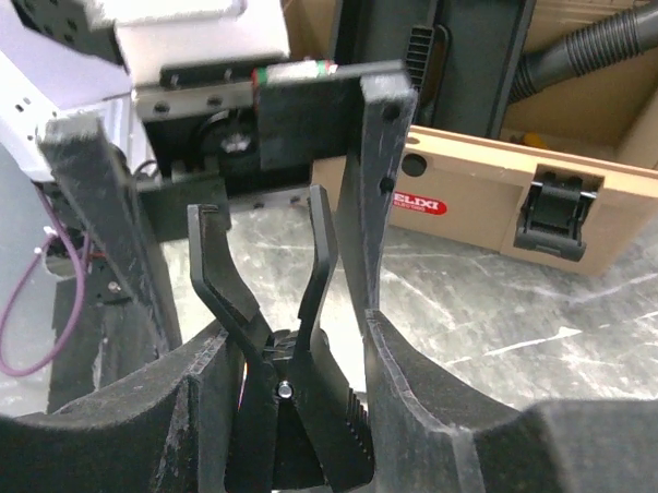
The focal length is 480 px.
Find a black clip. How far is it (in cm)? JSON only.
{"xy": [553, 213], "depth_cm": 39.9}
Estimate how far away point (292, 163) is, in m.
0.211
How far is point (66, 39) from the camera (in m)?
0.254
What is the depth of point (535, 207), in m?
0.402
